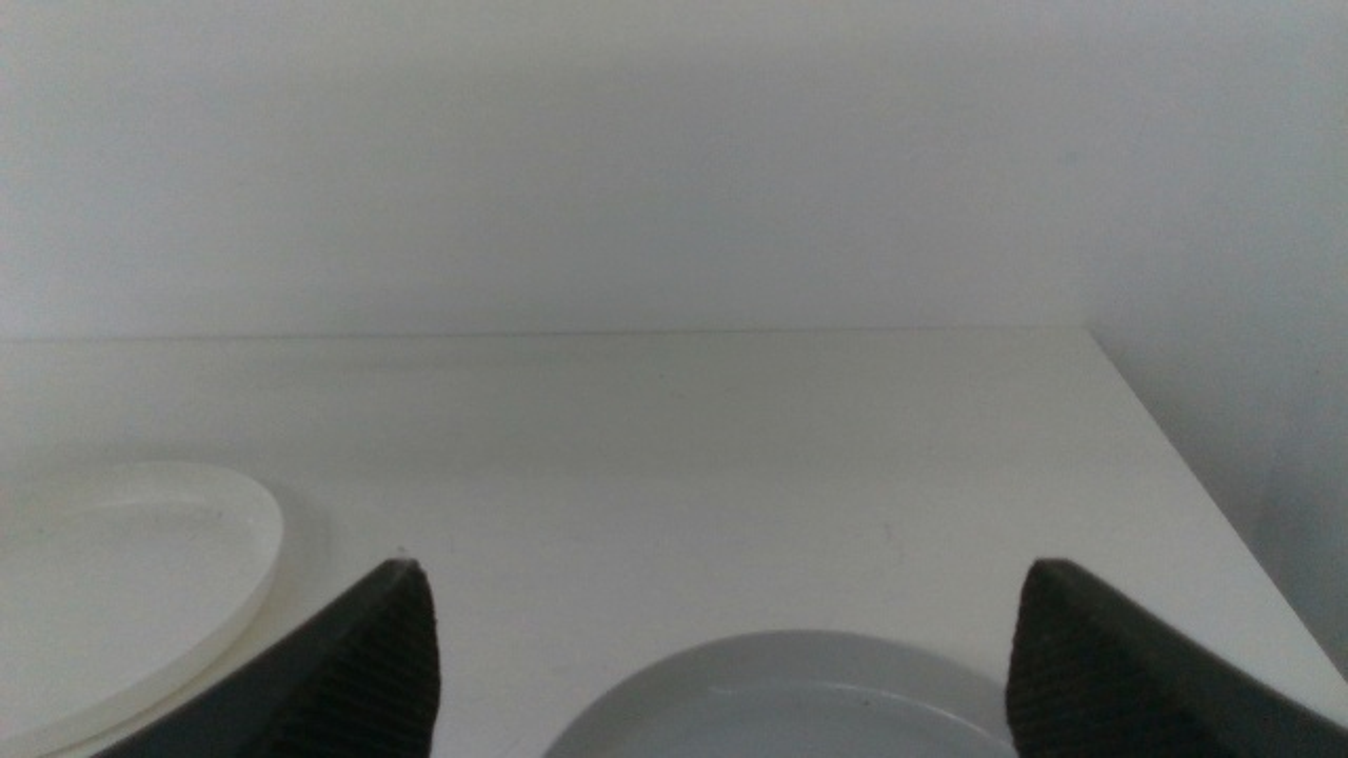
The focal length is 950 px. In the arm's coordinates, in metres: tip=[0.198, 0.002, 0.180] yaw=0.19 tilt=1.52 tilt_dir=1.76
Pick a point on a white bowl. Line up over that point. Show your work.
White bowl: at (127, 559)
Where the gripper would land: below the image
Offset right in the image ≈ -0.264 m
Offset up in the image ≈ 0.271 m
Image right, in the arm's axes = (cos(yaw), sin(yaw)) = (cos(0.19), sin(0.19)) = (0.982, 0.189)
Image up, in the arm's axes = (-sin(yaw), cos(yaw)) = (-0.189, 0.982)
Move = offset right × image right + offset up × image up = -0.264 × (0.982, 0.189) + 0.271 × (-0.189, 0.982) = (-0.310, 0.216) m
New position = tip + move = (0.198, 0.002) + (-0.310, 0.216) = (-0.112, 0.218) m
Length of the move = √((-0.310)² + 0.216²) = 0.378 m
Already lined up (within 0.02 m)? 0.378 ≥ 0.02, so no
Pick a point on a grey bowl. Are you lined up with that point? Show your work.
Grey bowl: at (782, 706)
Where the gripper would land: below the image
Offset right in the image ≈ 0.024 m
Offset up in the image ≈ 0.173 m
Image right, in the arm's axes = (cos(yaw), sin(yaw)) = (cos(0.19), sin(0.19)) = (0.982, 0.189)
Image up, in the arm's axes = (-sin(yaw), cos(yaw)) = (-0.189, 0.982)
Move = offset right × image right + offset up × image up = 0.024 × (0.982, 0.189) + 0.173 × (-0.189, 0.982) = (-0.009, 0.174) m
New position = tip + move = (0.198, 0.002) + (-0.009, 0.174) = (0.189, 0.176) m
Length of the move = √((-0.009)² + 0.174²) = 0.174 m
Lined up (within 0.02 m)? 0.174 ≥ 0.02, so no
